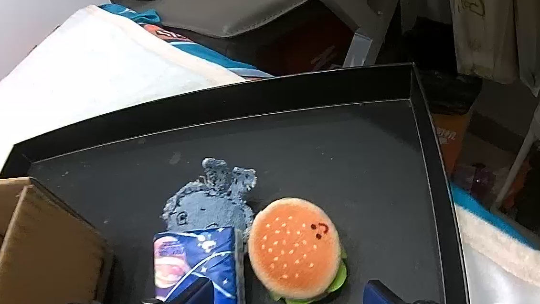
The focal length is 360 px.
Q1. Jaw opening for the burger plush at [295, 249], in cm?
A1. Close to 5 cm.

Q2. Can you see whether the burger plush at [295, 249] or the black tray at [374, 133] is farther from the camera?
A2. The more distant is the black tray.

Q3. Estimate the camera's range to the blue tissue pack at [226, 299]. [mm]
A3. It's 180 mm away.

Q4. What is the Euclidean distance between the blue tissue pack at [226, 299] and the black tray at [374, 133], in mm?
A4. Looks like 151 mm.

